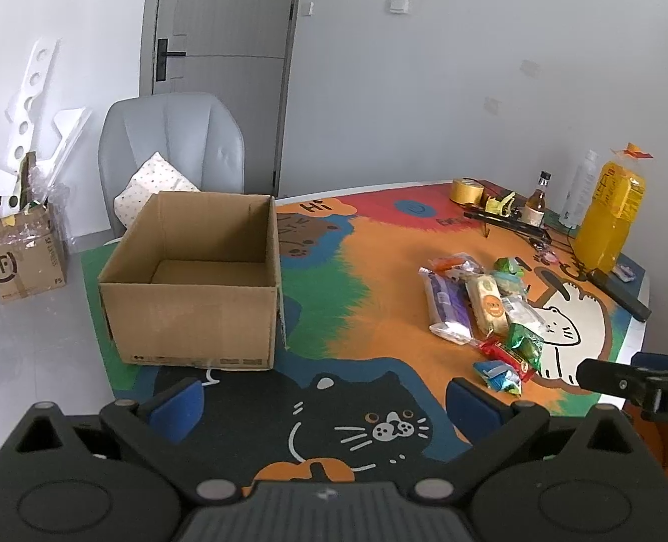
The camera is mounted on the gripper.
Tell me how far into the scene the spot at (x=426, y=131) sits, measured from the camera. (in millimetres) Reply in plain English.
Around 1368 mm.

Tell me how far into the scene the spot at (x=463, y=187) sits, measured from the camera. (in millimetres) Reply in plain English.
Around 839 mm.

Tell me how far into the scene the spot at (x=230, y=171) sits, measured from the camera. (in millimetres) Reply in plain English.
Around 1122 mm.

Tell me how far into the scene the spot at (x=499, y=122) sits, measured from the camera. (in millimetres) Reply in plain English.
Around 1111 mm.

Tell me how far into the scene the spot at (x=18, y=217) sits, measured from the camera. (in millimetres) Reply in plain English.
Around 1159 mm.

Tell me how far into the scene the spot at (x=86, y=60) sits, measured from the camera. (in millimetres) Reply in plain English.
Around 1260 mm.

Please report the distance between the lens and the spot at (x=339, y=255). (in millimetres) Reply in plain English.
Roughly 554 mm from the viewpoint.

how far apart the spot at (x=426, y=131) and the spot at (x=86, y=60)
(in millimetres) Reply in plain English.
Roughly 1599 mm.

